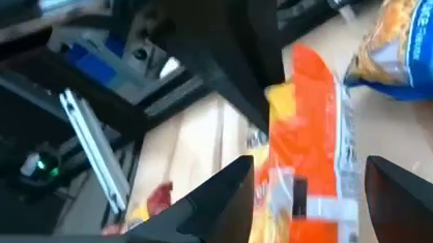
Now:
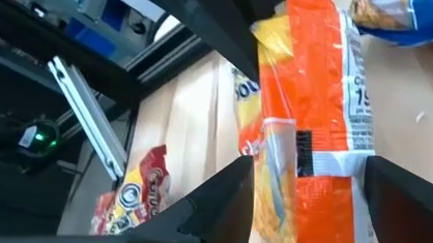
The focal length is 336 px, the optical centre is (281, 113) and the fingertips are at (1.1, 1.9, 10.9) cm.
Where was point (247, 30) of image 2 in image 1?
[260, 93]
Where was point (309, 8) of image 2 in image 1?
[311, 79]
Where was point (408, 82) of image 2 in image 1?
[405, 133]
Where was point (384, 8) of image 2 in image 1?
[383, 65]
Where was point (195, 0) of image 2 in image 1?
[220, 69]
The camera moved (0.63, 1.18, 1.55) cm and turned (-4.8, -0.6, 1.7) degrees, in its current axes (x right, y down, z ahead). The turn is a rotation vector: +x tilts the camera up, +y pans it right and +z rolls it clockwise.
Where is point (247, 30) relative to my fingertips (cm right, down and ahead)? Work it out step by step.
Same point in image 1: (260, 93)
Lens distortion: small
Corrected for the turn = (260, 93) rotated by (4.8, 0.6, -1.7) degrees = (262, 65)
Shift in y = 65 - 30 = 35 px
Pixels from centre = 65 - 113 = -48 px
Depth = (focal length * move down - pixels from centre * move ahead) / shift = (336 * 1.18 - (-48) * 1.55) / 35 = (396.48 - (-74.4)) / 35 = 470.88 / 35 = 13.5 cm
Right of the camera = (x - centre x) * depth / focal length = (247 - 281) * 13.5 / 336 = -1.4 cm
Down from the camera = (y - centre y) * depth / focal length = (30 - 113) * 13.5 / 336 = -3.3 cm
Offset = (right, down, depth) - fingertips = (-1.4, -3.3, 13.5) - (1.1, 1.9, 10.9) = (-2.5, -5.2, 2.6) cm
Would the fingertips close on that exact spot? no
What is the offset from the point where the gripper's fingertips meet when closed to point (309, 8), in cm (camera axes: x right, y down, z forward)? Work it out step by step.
Same point in image 1: (311, 79)
Lens distortion: small
Corrected for the turn = (311, 79) rotated by (4.8, 0.6, -1.7) degrees = (313, 49)
Shift in y = 49 - 8 = 41 px
Pixels from centre = 49 - 113 = -64 px
Depth = (focal length * move down - pixels from centre * move ahead) / shift = (336 * 1.18 - (-64) * 1.55) / 41 = (396.48 - (-99.2)) / 41 = 495.68 / 41 = 12.1 cm
Right of the camera = (x - centre x) * depth / focal length = (309 - 281) * 12.1 / 336 = 1.0 cm
Down from the camera = (y - centre y) * depth / focal length = (8 - 113) * 12.1 / 336 = -3.8 cm
Offset = (right, down, depth) - fingertips = (1.0, -3.8, 12.1) - (1.1, 1.9, 10.9) = (-0.1, -5.7, 1.2) cm
Would the fingertips close on that exact spot? no
